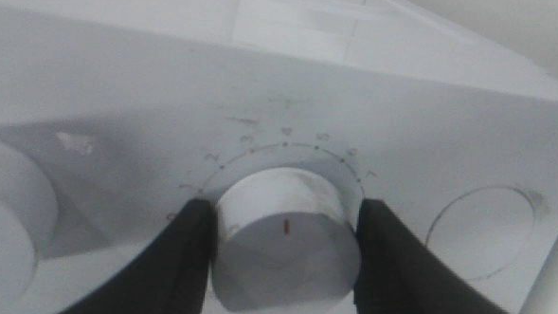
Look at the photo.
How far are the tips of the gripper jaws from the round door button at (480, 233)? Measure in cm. 5.7 centimetres
